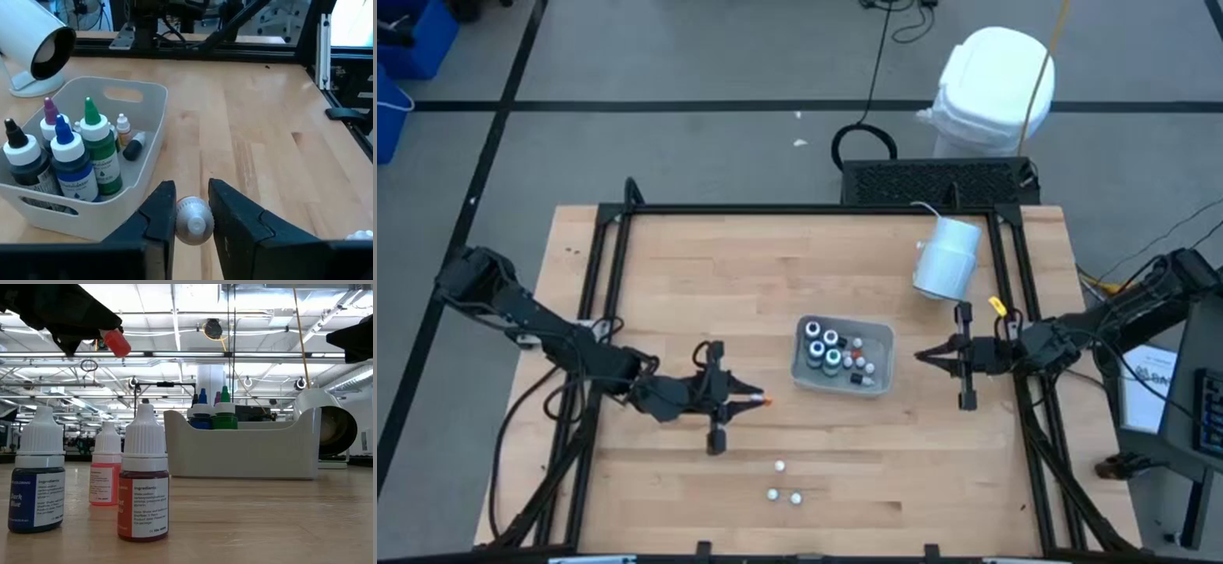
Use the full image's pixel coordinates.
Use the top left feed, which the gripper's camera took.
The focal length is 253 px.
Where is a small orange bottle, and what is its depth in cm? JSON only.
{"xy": [193, 219], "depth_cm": 9.0}
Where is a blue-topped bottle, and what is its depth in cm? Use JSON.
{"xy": [70, 158], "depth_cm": 22.8}
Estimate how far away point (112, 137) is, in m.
0.268
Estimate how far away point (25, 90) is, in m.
0.476
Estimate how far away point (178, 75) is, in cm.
54.7
